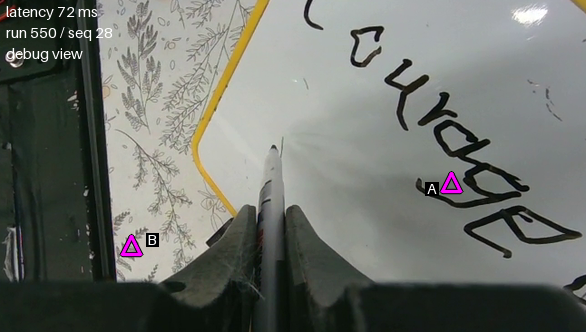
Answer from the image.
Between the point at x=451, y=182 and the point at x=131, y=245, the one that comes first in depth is the point at x=451, y=182.
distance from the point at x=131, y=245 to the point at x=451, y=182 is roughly 0.24 m
